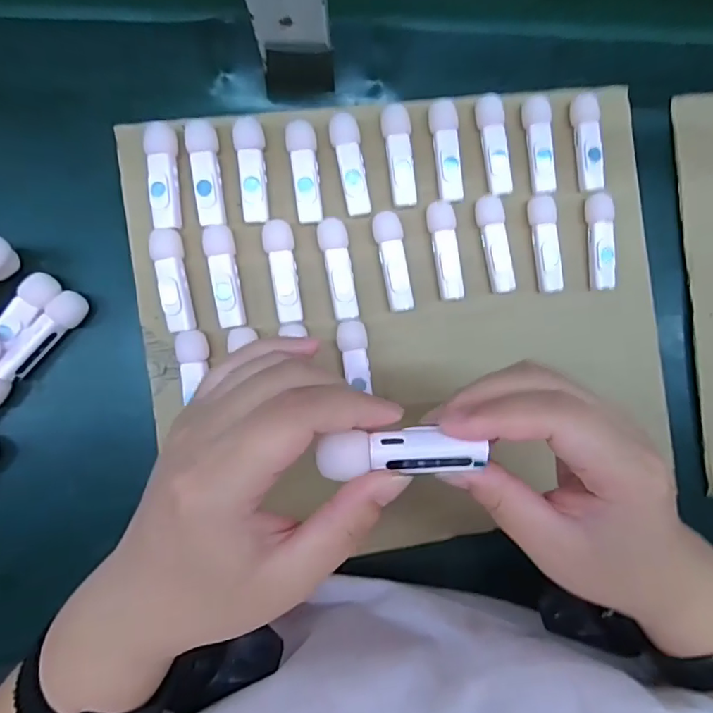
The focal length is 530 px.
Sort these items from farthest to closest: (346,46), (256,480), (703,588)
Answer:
(346,46) > (703,588) > (256,480)

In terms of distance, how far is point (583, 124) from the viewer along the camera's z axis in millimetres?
342

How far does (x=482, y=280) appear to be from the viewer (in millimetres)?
357

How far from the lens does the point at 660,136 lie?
360mm

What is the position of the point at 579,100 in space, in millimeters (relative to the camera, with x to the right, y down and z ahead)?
(155, -176, 345)

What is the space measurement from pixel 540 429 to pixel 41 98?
368mm

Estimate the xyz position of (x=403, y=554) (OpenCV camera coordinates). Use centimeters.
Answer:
(3.4, 13.5, 36.2)

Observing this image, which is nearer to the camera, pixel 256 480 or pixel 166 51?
pixel 256 480

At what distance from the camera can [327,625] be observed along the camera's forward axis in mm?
292

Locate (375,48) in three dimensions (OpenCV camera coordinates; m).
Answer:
(0.015, -0.201, 0.342)

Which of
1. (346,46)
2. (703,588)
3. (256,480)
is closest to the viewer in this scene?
(256,480)

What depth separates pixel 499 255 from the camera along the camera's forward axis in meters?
0.345

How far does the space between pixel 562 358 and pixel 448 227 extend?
0.402ft

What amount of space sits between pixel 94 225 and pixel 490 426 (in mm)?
294

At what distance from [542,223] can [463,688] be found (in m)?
0.275

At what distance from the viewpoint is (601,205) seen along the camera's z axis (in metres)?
0.344

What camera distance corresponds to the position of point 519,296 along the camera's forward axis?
356 mm

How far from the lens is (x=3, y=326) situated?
1.125ft

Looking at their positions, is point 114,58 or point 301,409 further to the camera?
point 114,58

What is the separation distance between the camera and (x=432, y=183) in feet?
1.163

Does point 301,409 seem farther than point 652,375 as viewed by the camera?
No

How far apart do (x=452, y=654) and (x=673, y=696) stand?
10.1 centimetres

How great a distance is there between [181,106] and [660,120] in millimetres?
334
